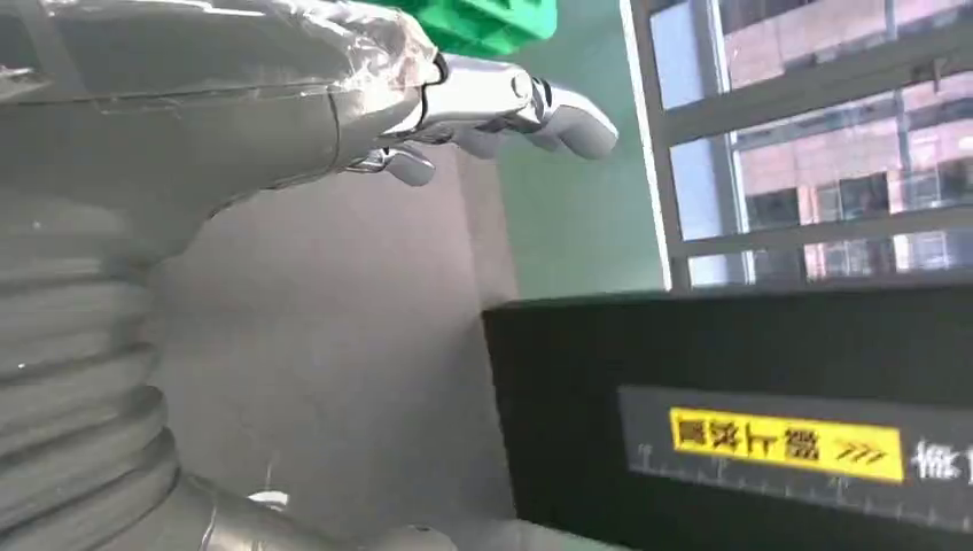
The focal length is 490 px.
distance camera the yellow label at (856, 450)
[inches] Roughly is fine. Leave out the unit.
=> 7
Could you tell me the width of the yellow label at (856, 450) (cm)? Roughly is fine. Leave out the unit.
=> 2
